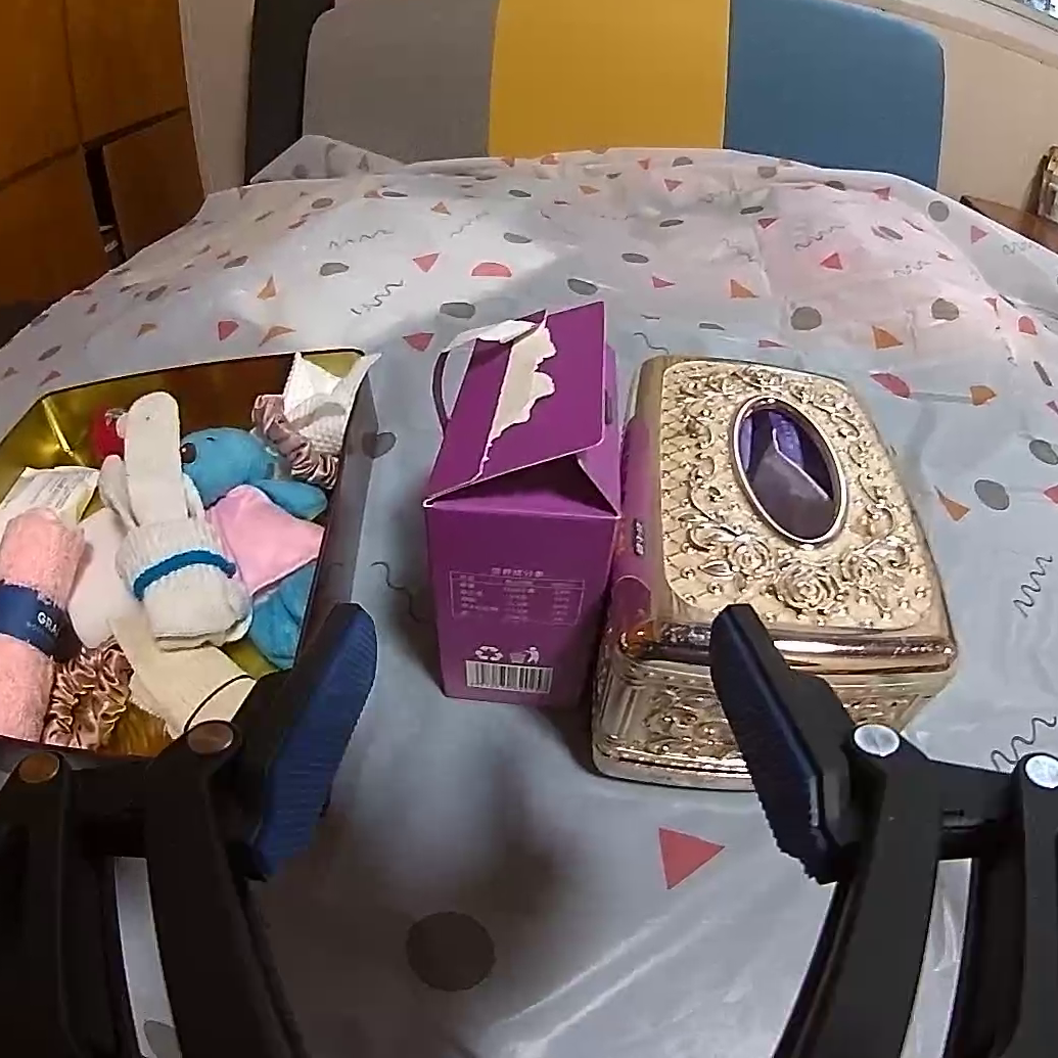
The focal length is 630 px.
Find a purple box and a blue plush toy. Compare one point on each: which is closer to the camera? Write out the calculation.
Purple box: at (517, 515), depth ≈ 18.5 cm
Blue plush toy: at (223, 455), depth ≈ 29.5 cm
Depths: 18.5 < 29.5
Closer to the camera: purple box
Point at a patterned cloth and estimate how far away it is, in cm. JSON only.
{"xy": [484, 893], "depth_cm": 18.4}
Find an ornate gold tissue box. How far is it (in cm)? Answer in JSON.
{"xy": [762, 488], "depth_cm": 21.5}
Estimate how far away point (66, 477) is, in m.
0.326
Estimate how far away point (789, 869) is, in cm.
18.9
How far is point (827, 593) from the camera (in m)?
0.178
